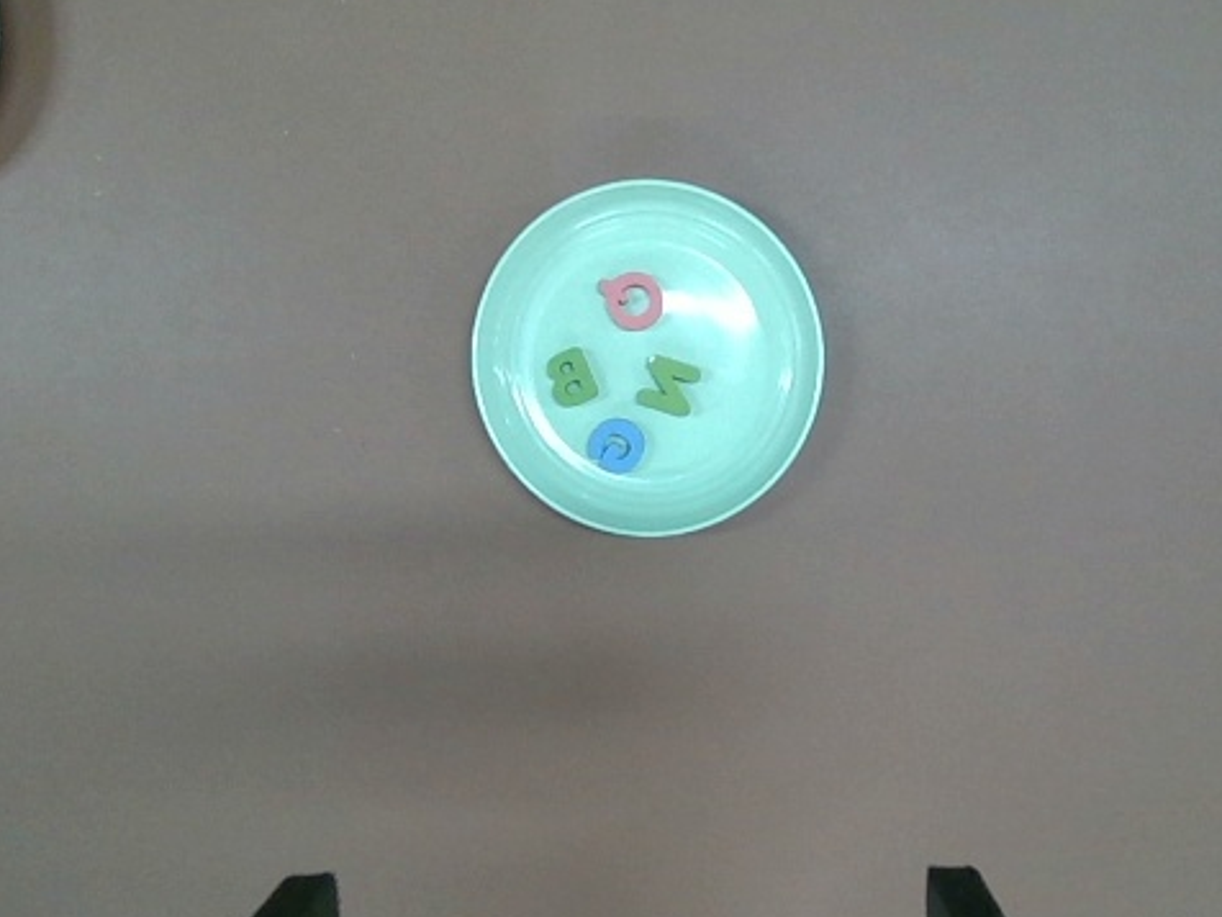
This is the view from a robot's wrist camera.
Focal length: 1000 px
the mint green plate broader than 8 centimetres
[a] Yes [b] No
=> a
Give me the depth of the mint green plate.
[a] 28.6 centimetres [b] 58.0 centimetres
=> b
